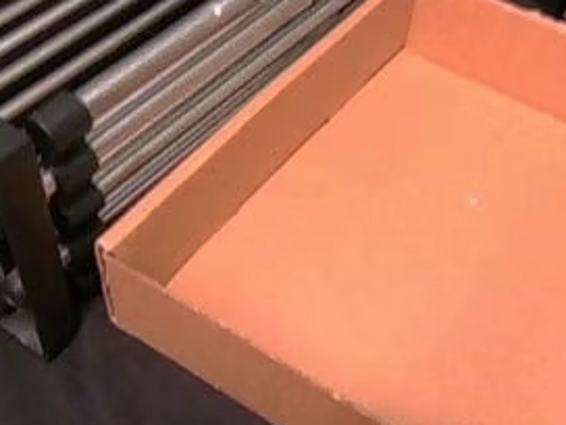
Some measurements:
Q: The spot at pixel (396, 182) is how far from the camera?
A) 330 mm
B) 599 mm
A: A
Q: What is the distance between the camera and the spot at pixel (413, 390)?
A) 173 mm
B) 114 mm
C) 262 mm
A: C
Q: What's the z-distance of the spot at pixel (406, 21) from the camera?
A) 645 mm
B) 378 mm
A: B
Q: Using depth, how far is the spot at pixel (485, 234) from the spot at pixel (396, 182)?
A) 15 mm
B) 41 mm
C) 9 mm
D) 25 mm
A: B
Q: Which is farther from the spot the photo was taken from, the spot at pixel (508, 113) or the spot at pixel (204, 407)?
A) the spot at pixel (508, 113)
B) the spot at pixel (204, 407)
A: A
